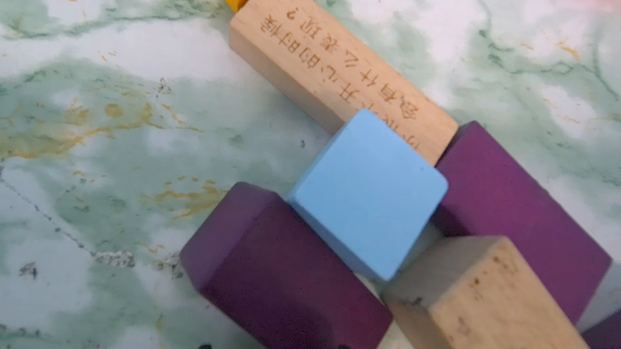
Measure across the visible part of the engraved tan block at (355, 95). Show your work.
True span ~ 7.5 cm
Endpoints: (246, 2), (435, 163)
Span in pixels = sqrt((435 - 246)**2 + (163 - 2)**2) = 248 px
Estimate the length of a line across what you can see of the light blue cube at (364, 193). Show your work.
True span ~ 3.1 cm
Endpoints: (320, 153), (417, 240)
Span in pixels = sqrt((417 - 320)**2 + (240 - 153)**2) = 130 px
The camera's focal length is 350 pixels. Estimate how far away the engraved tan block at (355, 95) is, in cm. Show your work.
Depth = focal length * true span / span in pixels = 350 * 7.5 / 248 = 10.6 cm
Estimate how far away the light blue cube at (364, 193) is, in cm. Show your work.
Depth = focal length * true span / span in pixels = 350 * 3.1 / 130 = 8.3 cm
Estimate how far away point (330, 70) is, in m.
0.11
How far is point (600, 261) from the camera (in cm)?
11.1
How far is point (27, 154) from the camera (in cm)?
10.8
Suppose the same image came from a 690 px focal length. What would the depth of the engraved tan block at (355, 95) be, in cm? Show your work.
Depth = focal length * true span / span in pixels = 690 * 7.5 / 248 = 20.9 cm
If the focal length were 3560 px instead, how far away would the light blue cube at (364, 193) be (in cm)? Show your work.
Depth = focal length * true span / span in pixels = 3560 * 3.1 / 130 = 84.9 cm
